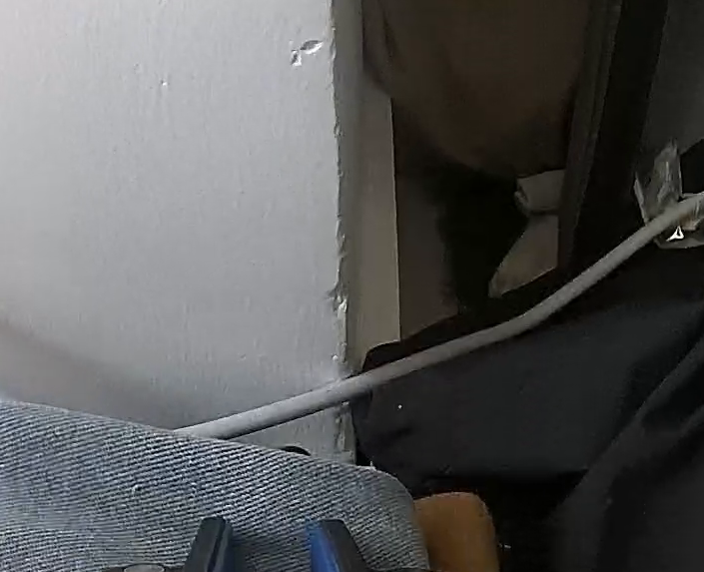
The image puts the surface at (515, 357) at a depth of 23.5 cm.
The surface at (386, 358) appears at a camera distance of 24.8 cm.
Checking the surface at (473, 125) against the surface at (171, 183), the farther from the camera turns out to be the surface at (473, 125).
